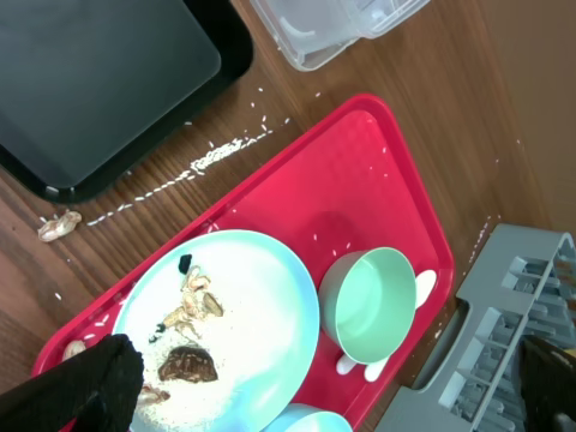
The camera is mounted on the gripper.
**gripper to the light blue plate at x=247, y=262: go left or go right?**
left

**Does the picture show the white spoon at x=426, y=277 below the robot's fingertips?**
no

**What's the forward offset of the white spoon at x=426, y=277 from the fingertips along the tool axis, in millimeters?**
343mm

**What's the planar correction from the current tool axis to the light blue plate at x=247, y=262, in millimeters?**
left 69mm / down 113mm

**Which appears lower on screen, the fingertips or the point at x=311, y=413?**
the point at x=311, y=413

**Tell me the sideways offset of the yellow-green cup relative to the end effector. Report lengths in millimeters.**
right 45mm

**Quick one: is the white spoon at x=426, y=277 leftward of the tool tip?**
no

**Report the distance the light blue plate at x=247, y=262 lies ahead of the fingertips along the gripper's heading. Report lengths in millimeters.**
217mm

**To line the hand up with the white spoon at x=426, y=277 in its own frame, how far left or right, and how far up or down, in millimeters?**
right 128mm / down 217mm

